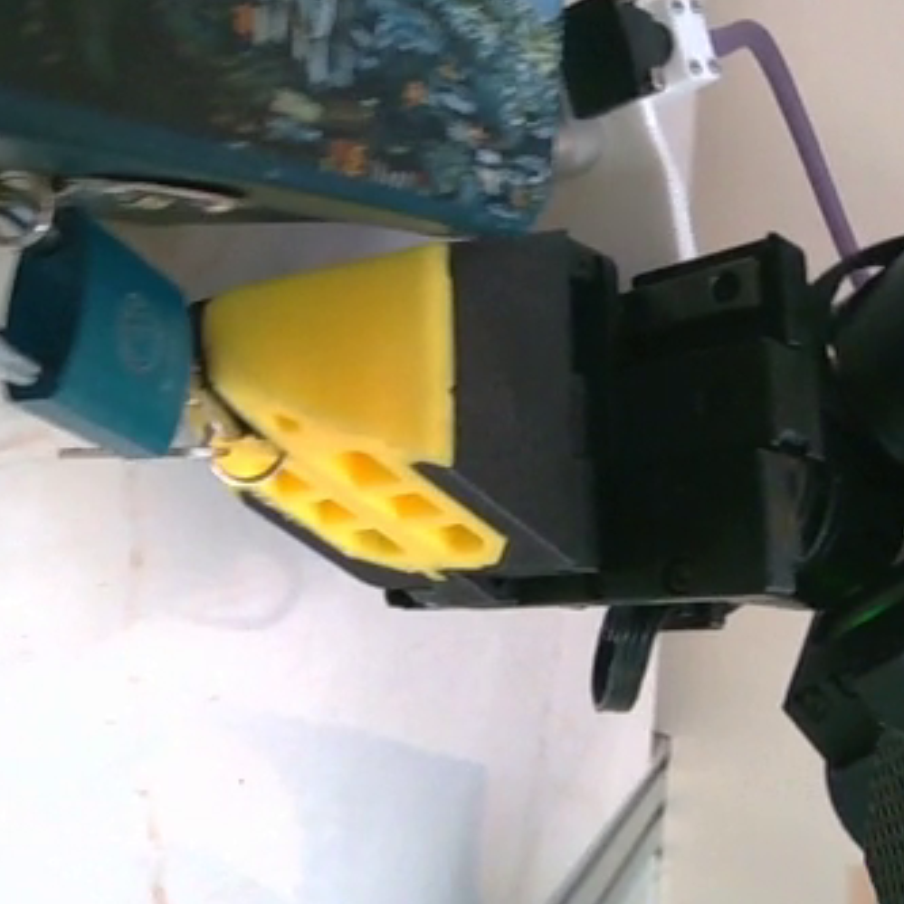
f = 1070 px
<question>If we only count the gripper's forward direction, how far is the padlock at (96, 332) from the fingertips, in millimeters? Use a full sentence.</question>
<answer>Moving straight along its axis, the tool tip reaches the level of the padlock at (96, 332) after 59 mm.</answer>
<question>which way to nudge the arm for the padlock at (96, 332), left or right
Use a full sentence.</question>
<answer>To line up with the padlock at (96, 332), the gripper must shift left.</answer>
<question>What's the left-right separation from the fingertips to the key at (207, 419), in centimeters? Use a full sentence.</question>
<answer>The left-right offset of the key at (207, 419) with respect to the end effector is 2.9 cm to the left.</answer>
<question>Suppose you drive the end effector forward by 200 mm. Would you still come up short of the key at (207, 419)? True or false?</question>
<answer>False</answer>
